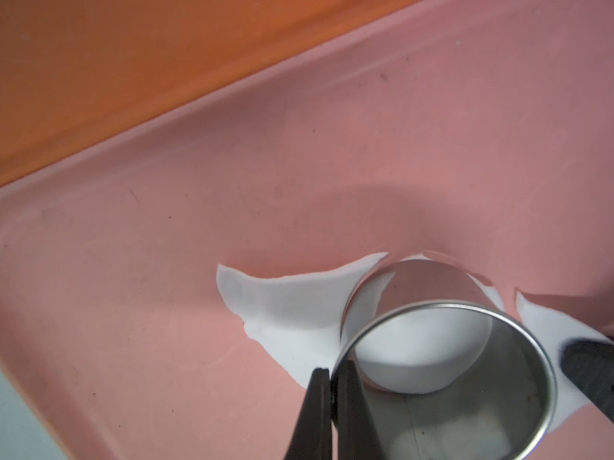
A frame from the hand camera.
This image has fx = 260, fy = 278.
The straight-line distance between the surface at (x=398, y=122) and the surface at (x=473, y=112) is 1.0 in.
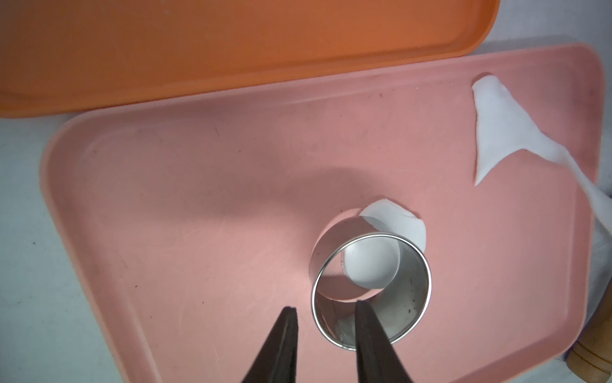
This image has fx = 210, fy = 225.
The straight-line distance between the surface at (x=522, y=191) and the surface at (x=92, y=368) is 13.2 in.
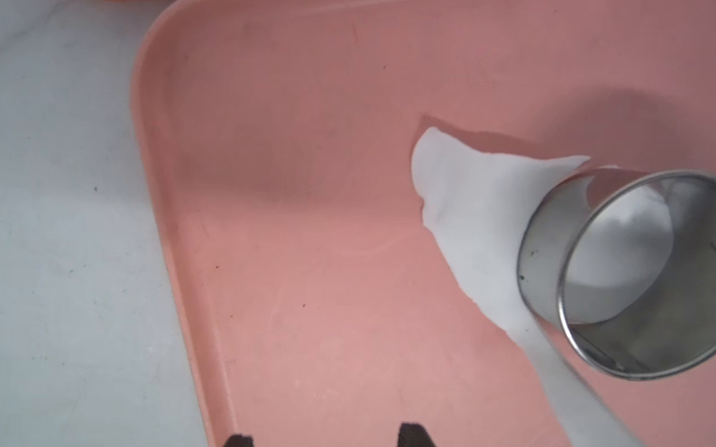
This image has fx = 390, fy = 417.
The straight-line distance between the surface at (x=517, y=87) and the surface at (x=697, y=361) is 4.4 in.
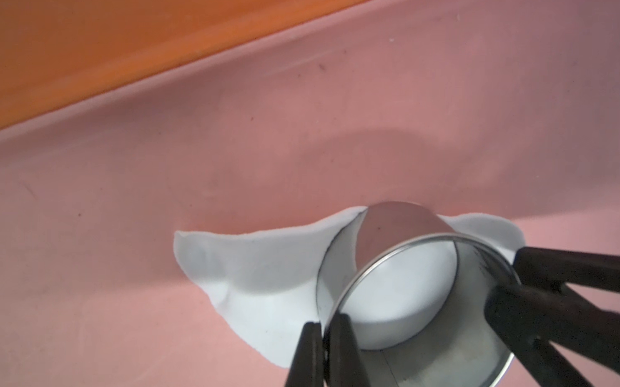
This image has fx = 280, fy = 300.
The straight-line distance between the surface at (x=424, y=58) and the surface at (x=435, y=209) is 2.3 in.
